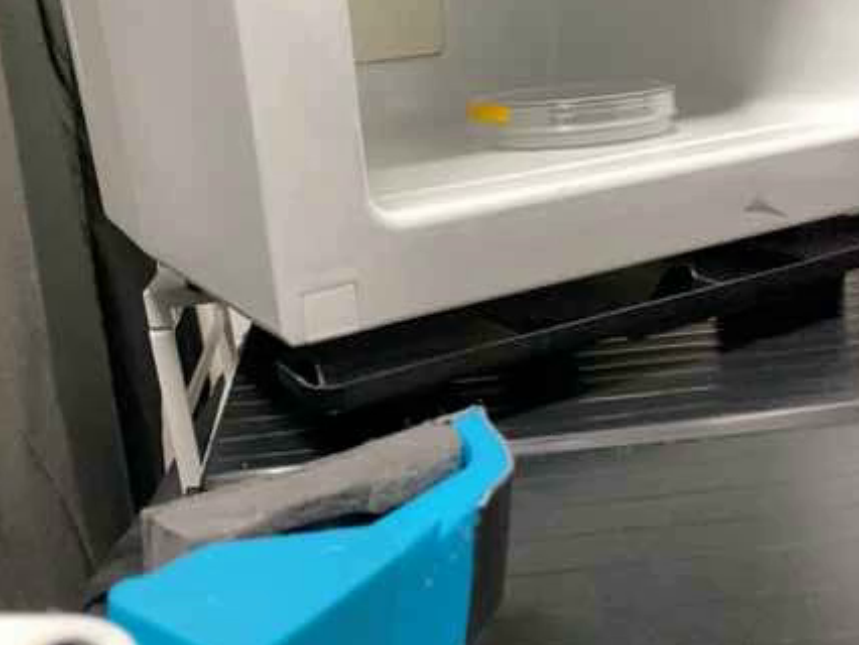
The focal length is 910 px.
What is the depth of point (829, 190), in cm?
36.5
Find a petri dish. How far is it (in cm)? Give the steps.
Pixel: (599, 111)
Edges: (468, 123), (673, 107)
Apparent size = √((673 − 468)² + (123 − 107)²) = 206 px
Physical size ≈ 8.9 cm
Distance from the camera = focal length × physical size ÷ apparent size = 910 × 8.9 ÷ 206 = 39.3 cm
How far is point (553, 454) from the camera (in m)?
0.282
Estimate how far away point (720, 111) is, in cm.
47.5
